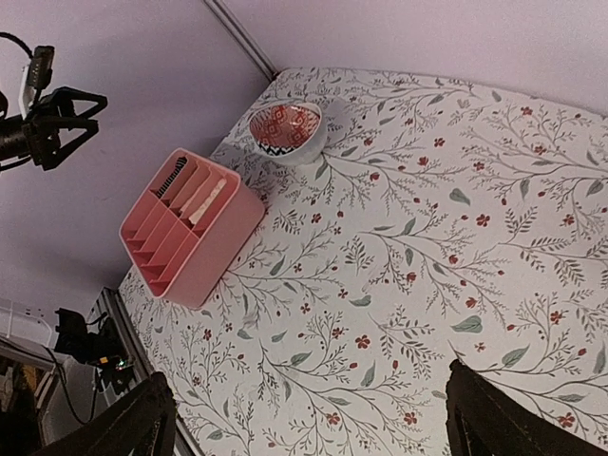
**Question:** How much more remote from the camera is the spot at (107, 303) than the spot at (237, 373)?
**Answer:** Approx. 27.7 centimeters

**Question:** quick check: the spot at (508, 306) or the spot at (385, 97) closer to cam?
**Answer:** The spot at (508, 306)

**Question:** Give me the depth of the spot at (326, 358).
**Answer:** Approx. 36.5 centimeters

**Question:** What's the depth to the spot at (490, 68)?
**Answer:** Approx. 40.3 centimeters

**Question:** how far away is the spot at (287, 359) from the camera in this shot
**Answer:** Approx. 38.9 centimeters

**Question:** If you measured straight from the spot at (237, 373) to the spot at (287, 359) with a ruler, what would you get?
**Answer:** Approx. 8.3 centimeters

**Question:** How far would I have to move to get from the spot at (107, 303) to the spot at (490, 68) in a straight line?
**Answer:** Approx. 93.7 centimeters

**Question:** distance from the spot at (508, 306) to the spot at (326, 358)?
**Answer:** Approx. 21.6 centimeters

